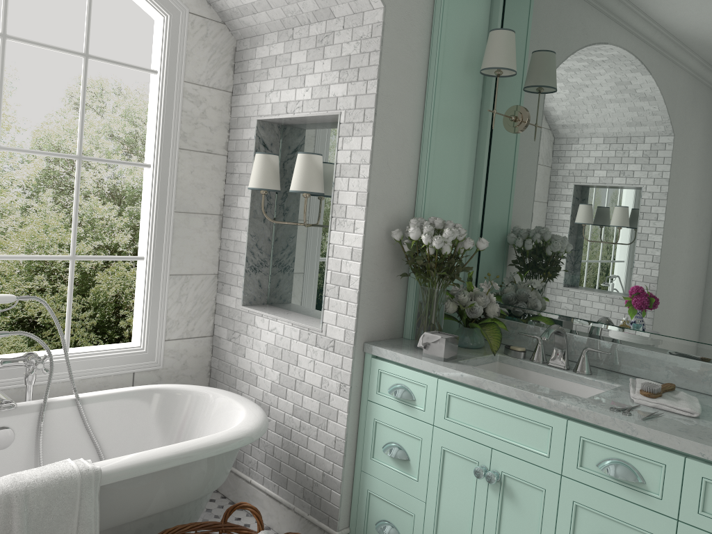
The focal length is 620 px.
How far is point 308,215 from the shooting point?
3500 millimetres

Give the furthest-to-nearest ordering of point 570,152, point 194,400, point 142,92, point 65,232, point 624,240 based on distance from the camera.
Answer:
point 142,92 → point 65,232 → point 194,400 → point 570,152 → point 624,240

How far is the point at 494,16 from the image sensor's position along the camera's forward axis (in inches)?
133

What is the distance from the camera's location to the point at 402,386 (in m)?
2.84

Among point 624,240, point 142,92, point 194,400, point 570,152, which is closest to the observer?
point 624,240

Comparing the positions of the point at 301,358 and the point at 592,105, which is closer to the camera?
the point at 592,105

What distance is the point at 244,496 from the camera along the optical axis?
356 centimetres

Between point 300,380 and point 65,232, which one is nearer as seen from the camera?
point 300,380

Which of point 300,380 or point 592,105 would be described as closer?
point 592,105

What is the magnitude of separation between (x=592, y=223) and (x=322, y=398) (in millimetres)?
1582

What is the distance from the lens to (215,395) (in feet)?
10.6

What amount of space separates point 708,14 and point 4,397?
3459 mm

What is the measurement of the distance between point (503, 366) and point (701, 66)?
161 cm

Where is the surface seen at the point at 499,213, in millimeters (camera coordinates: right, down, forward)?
(776, -147, 3330)

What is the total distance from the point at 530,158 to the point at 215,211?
1860 millimetres

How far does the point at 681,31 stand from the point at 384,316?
1874mm

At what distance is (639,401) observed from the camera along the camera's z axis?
2.36m

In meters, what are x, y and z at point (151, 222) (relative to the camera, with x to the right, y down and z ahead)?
(-1.14, -0.10, 3.45)

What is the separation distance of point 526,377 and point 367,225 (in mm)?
1049

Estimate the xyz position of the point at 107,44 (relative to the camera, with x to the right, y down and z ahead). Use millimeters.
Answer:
(-3310, -2622, 8204)

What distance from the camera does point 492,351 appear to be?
9.63ft

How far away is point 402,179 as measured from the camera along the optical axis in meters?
3.10

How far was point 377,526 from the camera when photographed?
9.51ft
